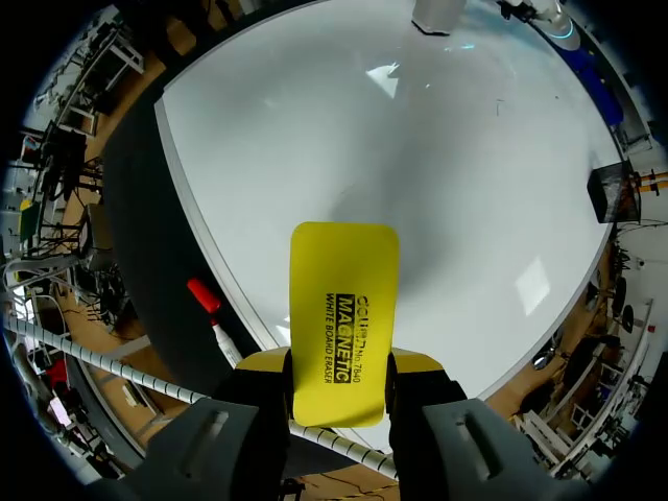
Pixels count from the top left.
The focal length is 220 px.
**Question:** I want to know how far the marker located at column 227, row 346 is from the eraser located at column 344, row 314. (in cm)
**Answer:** about 16 cm

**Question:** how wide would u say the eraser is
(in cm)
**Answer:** about 4 cm

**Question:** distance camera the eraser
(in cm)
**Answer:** about 9 cm

